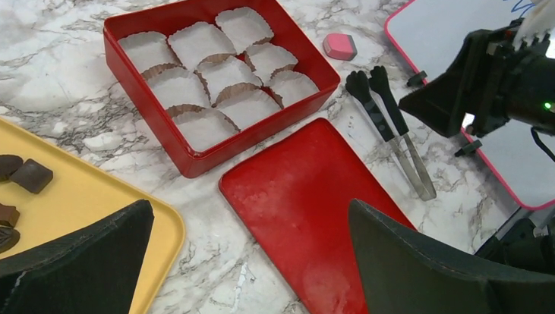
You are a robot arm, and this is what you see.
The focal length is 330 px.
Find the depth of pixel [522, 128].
Around 55.2 cm
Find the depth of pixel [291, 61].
Around 50.3 cm
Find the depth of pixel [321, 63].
Around 47.8 cm
